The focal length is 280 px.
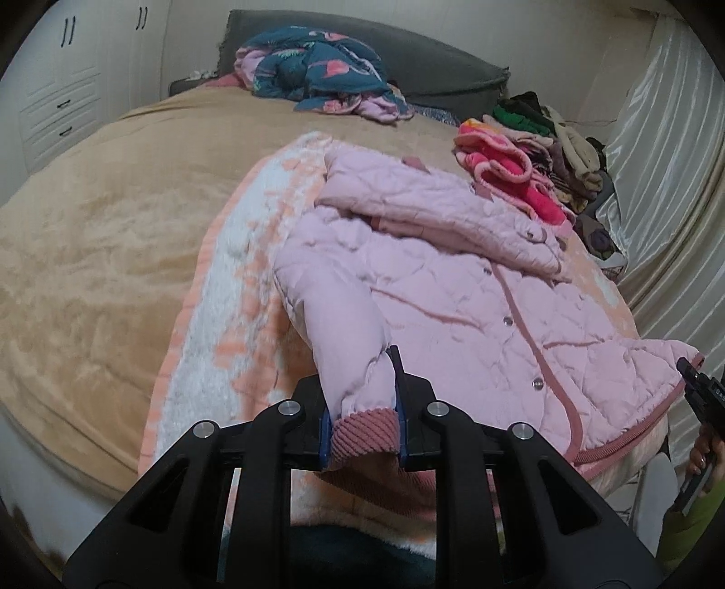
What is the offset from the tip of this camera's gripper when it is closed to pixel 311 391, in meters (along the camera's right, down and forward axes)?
(-0.017, 0.001, -0.039)

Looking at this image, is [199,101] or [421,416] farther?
[199,101]

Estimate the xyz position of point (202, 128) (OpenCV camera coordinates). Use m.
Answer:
(-0.484, -0.484, 0.642)

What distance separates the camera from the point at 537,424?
22.4 centimetres

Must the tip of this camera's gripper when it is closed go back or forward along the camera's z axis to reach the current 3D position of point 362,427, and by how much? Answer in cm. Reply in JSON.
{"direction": "back", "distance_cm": 5.2}

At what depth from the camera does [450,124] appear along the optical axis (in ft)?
5.244

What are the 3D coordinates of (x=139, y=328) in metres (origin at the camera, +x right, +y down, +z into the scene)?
(-0.223, 0.040, 0.212)

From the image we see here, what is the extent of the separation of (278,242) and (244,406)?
21.4 cm

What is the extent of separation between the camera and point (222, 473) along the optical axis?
0.058m

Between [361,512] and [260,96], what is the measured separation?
1.537m

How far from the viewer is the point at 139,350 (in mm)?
199

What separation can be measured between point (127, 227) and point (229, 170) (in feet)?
0.785

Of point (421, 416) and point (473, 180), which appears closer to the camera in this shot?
point (421, 416)

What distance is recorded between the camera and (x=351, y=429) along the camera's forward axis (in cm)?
7.8

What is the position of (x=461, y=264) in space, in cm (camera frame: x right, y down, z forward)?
(14.3, -3.5, 38.1)

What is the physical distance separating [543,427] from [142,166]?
0.835 meters

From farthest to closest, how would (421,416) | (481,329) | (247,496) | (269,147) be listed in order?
1. (269,147)
2. (481,329)
3. (421,416)
4. (247,496)

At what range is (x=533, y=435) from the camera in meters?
0.060

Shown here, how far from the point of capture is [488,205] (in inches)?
18.18

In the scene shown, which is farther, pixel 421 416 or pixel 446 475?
pixel 421 416

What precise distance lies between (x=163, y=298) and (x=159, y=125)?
0.833m

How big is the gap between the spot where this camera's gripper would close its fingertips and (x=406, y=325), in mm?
146

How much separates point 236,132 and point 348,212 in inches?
21.43

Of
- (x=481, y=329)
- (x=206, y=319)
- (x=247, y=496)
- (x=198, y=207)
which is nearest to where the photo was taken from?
(x=247, y=496)

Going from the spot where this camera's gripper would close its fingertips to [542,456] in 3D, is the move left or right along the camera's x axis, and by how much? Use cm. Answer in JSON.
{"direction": "right", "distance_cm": 4.7}

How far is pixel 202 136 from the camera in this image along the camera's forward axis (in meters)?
0.597

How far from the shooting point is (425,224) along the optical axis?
38.2 cm
